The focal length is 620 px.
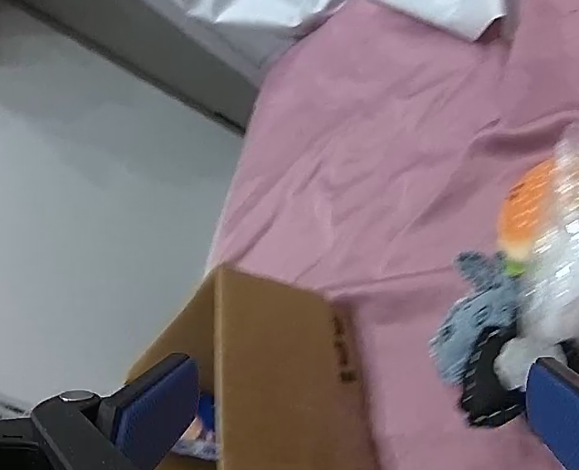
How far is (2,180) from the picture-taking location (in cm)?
134.6

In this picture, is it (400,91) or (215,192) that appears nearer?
(400,91)

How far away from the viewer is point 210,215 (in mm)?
1663

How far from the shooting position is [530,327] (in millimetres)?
223

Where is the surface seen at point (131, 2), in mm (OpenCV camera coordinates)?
(-388, -547, 1372)

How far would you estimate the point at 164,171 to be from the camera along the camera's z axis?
1609mm

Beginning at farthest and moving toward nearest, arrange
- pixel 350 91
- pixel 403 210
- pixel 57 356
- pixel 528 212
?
1. pixel 57 356
2. pixel 350 91
3. pixel 403 210
4. pixel 528 212

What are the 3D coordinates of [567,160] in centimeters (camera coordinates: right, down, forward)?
(12.1, -3.3, 24.9)

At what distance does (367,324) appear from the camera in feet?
1.190

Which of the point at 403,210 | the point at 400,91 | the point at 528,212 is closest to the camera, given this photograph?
the point at 528,212

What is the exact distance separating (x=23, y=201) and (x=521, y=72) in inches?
51.02

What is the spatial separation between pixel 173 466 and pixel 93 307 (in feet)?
3.581

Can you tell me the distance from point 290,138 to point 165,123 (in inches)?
44.81

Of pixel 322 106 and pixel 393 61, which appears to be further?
pixel 322 106

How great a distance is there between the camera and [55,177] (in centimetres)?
142.7

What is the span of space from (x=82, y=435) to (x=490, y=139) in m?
0.286

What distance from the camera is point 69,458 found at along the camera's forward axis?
0.248ft

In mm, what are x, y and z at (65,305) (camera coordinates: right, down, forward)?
(-529, 166, 1379)

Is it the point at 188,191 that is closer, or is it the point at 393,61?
the point at 393,61

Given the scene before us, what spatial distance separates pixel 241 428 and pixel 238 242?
11.83 inches

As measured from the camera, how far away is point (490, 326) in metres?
0.242

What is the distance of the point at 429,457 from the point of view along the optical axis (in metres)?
0.278

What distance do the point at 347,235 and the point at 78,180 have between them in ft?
3.892
